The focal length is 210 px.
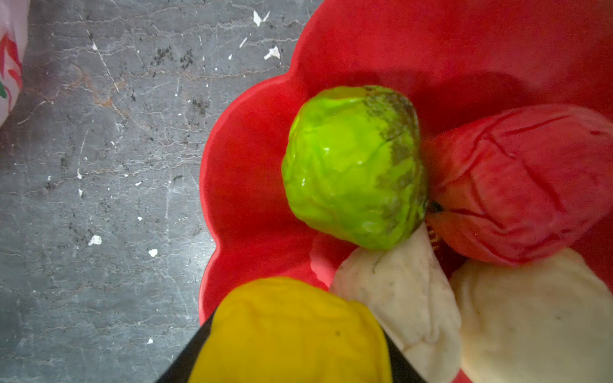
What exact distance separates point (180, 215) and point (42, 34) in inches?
6.77

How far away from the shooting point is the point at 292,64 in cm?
10.1

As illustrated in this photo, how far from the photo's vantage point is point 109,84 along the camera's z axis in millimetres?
165

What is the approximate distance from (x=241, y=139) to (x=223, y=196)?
1.19 inches

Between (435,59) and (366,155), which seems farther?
(435,59)

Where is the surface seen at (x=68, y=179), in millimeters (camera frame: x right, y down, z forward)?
(-186, -9, 177)

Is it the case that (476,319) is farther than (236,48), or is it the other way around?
(236,48)

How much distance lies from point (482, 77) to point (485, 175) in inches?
2.63

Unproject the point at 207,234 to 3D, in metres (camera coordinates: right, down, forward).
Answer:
(-0.067, 0.031, 0.167)

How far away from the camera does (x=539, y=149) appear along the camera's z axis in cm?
7.9

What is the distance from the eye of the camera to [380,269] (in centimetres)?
9.3

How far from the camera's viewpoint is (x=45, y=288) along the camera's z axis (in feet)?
0.618

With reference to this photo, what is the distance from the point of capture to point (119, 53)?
16.2 cm

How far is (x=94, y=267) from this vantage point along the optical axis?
0.593 feet

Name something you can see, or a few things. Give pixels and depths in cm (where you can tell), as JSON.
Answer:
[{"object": "red flower-shaped plate", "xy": [252, 185], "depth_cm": 12.5}, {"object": "bumpy yellow ball", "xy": [291, 325]}, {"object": "green ball", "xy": [348, 166], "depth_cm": 7.9}, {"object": "red ball", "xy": [517, 189], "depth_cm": 8.1}]

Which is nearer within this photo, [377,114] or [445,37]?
[377,114]

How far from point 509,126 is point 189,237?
0.196 metres

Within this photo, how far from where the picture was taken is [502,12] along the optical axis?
0.095 metres
